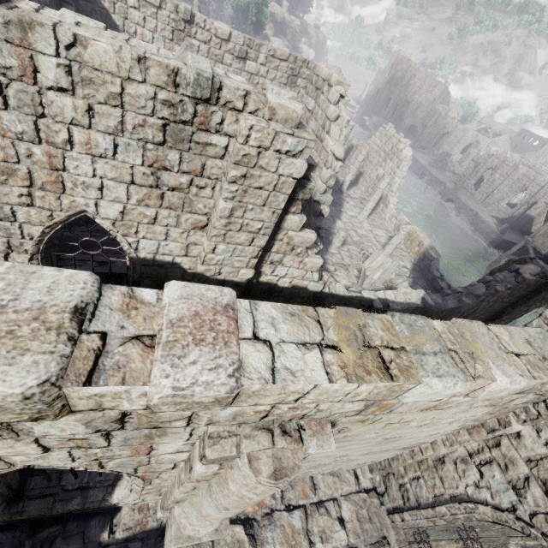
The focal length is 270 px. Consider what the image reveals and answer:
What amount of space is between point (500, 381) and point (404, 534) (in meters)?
6.72

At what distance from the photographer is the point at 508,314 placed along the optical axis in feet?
41.8

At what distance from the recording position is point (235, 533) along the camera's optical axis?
587cm

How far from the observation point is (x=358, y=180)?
23.9 m

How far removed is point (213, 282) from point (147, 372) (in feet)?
17.1

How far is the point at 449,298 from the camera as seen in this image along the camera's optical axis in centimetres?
1161

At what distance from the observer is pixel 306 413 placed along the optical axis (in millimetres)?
2684

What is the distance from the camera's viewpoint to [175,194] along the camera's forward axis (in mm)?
5223

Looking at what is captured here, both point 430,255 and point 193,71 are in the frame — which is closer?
point 193,71

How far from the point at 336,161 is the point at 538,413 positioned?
946 cm

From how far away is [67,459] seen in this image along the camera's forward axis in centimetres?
254

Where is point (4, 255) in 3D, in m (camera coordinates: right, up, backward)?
(-5.43, 0.37, -5.52)

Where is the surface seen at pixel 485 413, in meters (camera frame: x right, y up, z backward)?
(3.44, -2.27, -4.44)

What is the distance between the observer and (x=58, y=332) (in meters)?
1.65

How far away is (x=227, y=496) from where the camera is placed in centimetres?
295

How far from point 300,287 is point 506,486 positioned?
5865 millimetres

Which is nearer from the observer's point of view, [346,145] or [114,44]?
[114,44]

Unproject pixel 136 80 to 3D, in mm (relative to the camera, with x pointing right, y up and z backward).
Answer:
(-1912, 2699, -3812)

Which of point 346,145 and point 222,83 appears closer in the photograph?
point 222,83

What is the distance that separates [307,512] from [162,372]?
7243 millimetres

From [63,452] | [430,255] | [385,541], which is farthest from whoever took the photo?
[430,255]

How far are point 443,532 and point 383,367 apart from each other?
21.8 ft

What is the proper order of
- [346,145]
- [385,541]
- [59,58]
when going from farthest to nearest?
[346,145] > [385,541] > [59,58]
